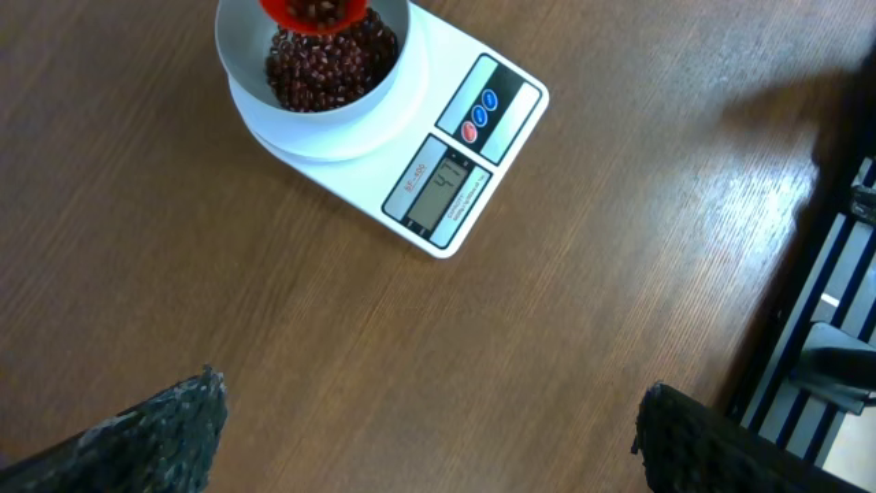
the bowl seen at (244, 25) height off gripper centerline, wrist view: Up: 76 millimetres.
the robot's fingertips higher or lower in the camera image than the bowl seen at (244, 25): Lower.
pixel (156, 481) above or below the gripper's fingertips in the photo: Below.
